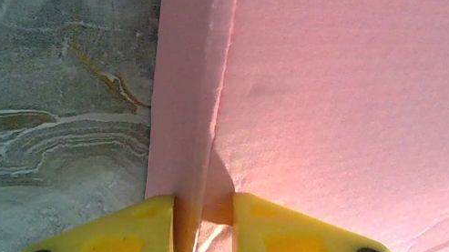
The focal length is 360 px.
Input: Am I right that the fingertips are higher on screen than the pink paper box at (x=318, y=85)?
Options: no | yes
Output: no
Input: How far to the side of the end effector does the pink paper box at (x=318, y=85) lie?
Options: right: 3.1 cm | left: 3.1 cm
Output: right: 3.1 cm
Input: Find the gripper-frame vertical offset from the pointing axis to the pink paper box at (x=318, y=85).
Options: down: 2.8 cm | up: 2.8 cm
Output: up: 2.8 cm
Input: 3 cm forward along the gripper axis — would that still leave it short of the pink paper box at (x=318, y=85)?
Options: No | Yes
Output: No
